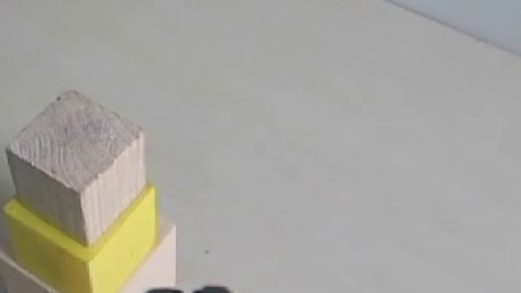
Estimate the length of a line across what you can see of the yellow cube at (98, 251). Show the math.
Real size ≈ 7.9 cm
Edges: (17, 260), (152, 246)
Size in pixels = √((152 - 17)² + (260 - 246)²) = 136 px
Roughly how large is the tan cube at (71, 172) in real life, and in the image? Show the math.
Real size ≈ 6.9 cm
Edges: (35, 213), (121, 117)
Size in pixels = √((121 - 35)² + (213 - 117)²) = 129 px
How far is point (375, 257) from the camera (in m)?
0.548
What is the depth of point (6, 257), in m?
0.454
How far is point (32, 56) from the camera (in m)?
0.675
